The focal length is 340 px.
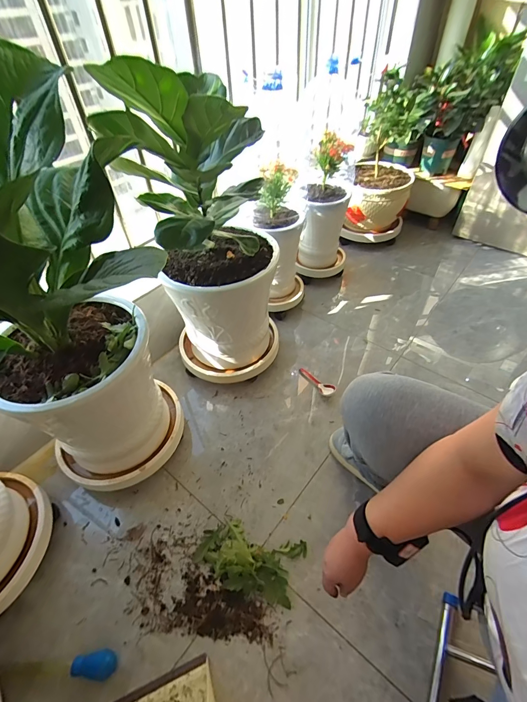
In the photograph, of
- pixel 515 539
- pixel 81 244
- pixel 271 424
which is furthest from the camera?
pixel 271 424

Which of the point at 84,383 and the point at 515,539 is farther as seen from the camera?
the point at 84,383

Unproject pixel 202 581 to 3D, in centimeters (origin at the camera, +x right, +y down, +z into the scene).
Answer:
(-14.1, 52.8, 77.7)

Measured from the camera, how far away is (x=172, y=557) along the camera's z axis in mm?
810

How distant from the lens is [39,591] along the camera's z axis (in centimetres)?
76.7

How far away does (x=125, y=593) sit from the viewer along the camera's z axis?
76.3cm

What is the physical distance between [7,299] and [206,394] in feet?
2.246

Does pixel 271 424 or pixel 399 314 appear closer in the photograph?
pixel 271 424

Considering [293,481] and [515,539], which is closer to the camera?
[515,539]

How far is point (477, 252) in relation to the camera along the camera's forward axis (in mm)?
1531

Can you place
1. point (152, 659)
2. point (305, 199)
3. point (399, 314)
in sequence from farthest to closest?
point (399, 314)
point (305, 199)
point (152, 659)

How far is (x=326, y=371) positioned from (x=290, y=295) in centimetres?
35.2

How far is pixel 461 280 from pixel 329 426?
92.9 cm

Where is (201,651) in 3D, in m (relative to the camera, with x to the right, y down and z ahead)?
(-0.126, 0.613, 0.693)

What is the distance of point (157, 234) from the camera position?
73.7 cm

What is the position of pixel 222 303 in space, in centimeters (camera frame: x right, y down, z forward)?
(-10.7, -12.3, 87.8)

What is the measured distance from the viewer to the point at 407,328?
4.298 ft

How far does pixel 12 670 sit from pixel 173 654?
0.308m

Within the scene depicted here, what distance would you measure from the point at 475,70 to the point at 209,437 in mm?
1533

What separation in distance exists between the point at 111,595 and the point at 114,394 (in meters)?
0.469

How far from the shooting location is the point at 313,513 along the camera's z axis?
87.3cm

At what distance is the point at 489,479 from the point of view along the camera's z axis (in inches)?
14.51

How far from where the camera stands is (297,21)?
4.146ft
